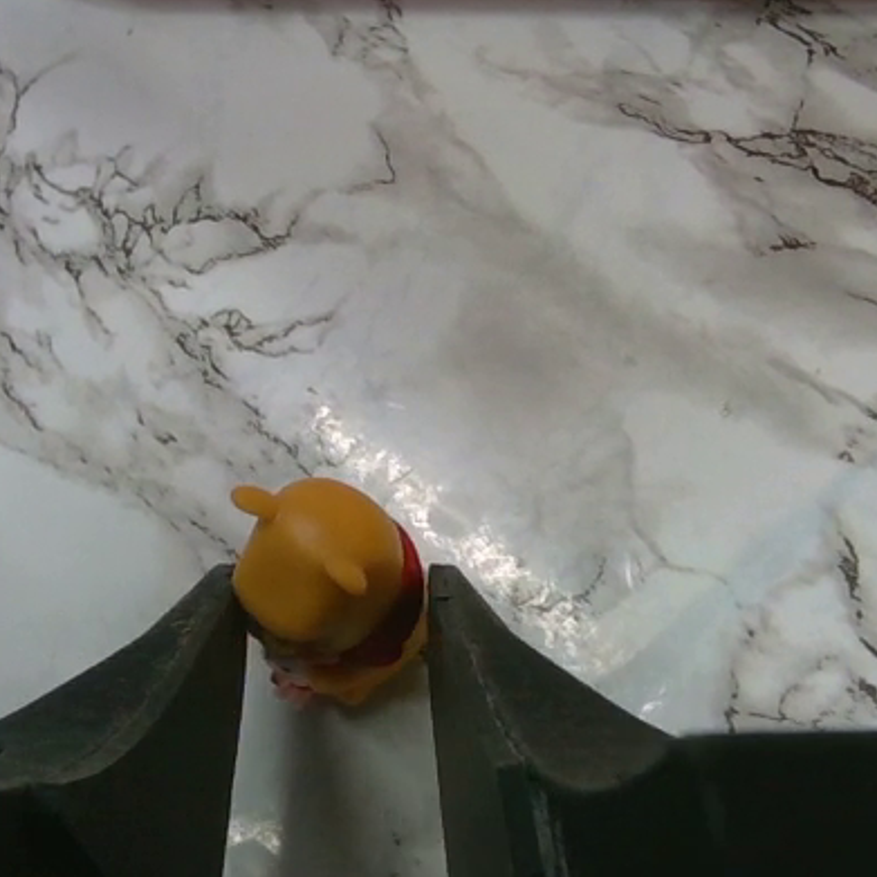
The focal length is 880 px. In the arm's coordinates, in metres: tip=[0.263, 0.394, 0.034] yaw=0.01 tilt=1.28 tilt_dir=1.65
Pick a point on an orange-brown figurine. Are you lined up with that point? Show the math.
Orange-brown figurine: pixel (328, 582)
Where the gripper would land if lowered straight down: (335, 589)
Error right in the image ≈ 0.006 m
Error up in the image ≈ -0.006 m
Image right, in the arm's axes = (cos(yaw), sin(yaw)) = (cos(0.01), sin(0.01)) = (1.000, 0.010)
Image up, in the arm's axes = (-sin(yaw), cos(yaw)) = (-0.010, 1.000)
Move = error right * image right + error up * image up = 0.006 * (1.000, 0.010) + (-0.006) * (-0.010, 1.000) = (0.006, -0.006) m
New position = tip + move = (0.263, 0.394) + (0.006, -0.006) = (0.269, 0.388) m
Length of the move = sqrt(0.006^2 + (-0.006)^2) = 0.008 m
Lined up (within 0.02 m)? 0.008 < 0.02, so yes
